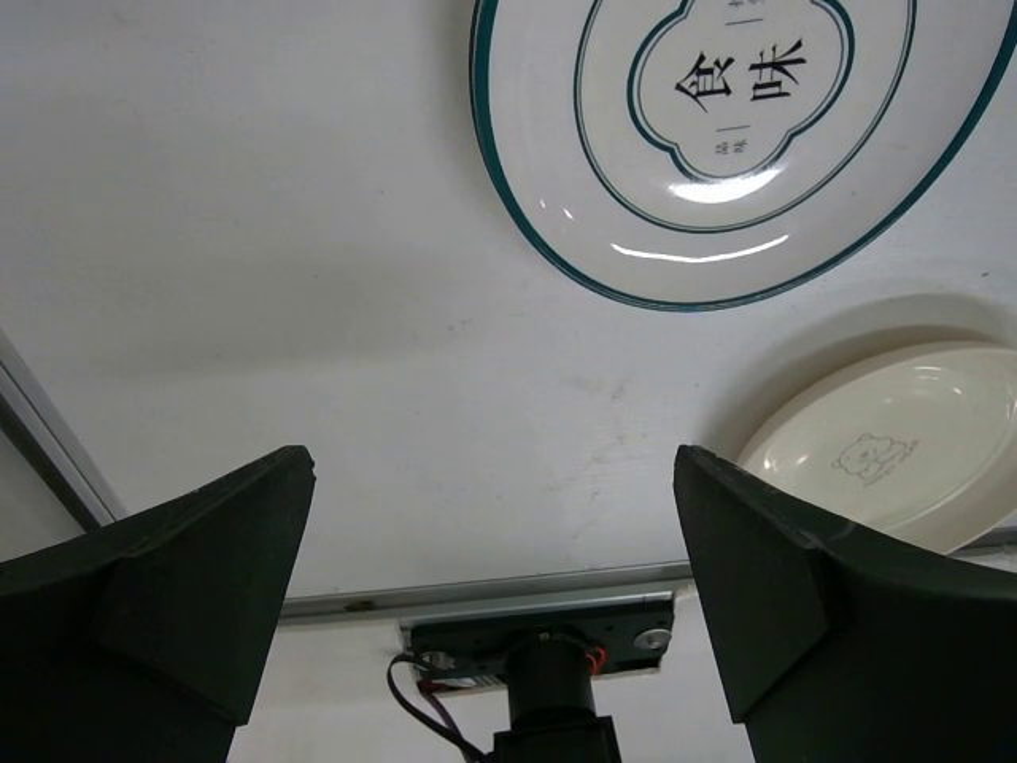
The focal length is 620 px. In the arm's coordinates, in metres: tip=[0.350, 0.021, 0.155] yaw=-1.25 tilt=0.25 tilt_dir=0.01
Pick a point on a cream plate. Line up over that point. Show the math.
Cream plate: pixel (693, 154)
Going straight down, the gripper lands at: (472, 227)
Offset right in the image ≈ 0.088 m
Offset up in the image ≈ 0.030 m
Image right, in the arm's axes = (cos(yaw), sin(yaw)) = (cos(-1.25), sin(-1.25)) = (0.315, -0.949)
Image up, in the arm's axes = (-sin(yaw), cos(yaw)) = (0.949, 0.315)
Move = offset right × image right + offset up × image up = 0.088 × (0.315, -0.949) + 0.030 × (0.949, 0.315) = (0.056, -0.074) m
Target = tip + move = (0.350, 0.021) + (0.056, -0.074) = (0.406, -0.053) m
Length of the move = √(0.056² + (-0.074)²) = 0.093 m
Already lined up (within 0.02 m)? 0.093 ≥ 0.02, so no
